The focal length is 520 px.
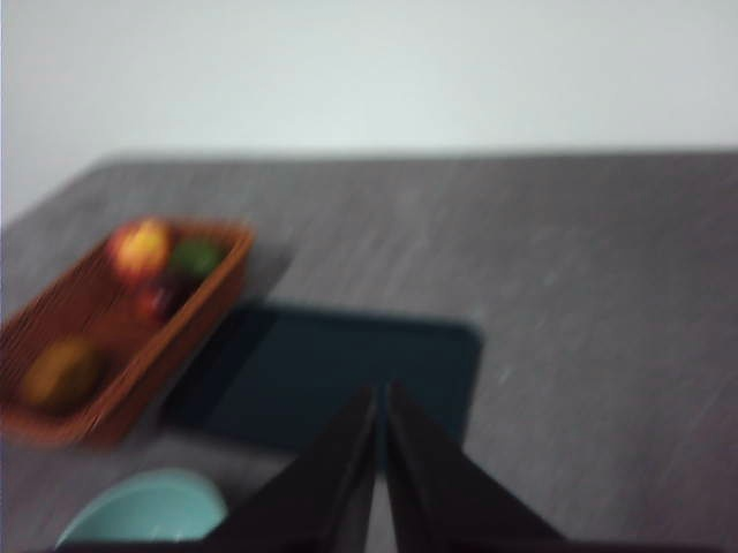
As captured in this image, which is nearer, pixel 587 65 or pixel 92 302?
pixel 92 302

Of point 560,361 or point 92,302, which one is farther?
point 92,302

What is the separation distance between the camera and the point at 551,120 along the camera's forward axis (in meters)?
0.691

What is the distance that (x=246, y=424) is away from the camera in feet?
1.467

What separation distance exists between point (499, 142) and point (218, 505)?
1.924ft

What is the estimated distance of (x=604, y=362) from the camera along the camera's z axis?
43.7 cm

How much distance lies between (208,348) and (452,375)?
0.825 ft

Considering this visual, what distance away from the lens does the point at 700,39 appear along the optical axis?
58.2cm

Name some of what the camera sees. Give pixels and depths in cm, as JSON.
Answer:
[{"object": "plate", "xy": [334, 373], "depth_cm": 47.5}, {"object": "golden fruit", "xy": [58, 371], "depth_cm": 47.1}]

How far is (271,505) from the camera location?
74 mm

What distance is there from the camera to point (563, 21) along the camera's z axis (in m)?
0.615

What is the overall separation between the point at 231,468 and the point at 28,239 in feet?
1.958

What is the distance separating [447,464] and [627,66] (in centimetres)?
67.1

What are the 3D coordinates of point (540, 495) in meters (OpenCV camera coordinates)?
(0.112, 0.153, 0.361)

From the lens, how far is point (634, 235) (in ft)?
1.813

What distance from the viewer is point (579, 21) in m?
0.610

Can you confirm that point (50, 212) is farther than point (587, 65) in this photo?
Yes

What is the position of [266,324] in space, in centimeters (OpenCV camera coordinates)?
(-11.6, 5.2, 54.3)
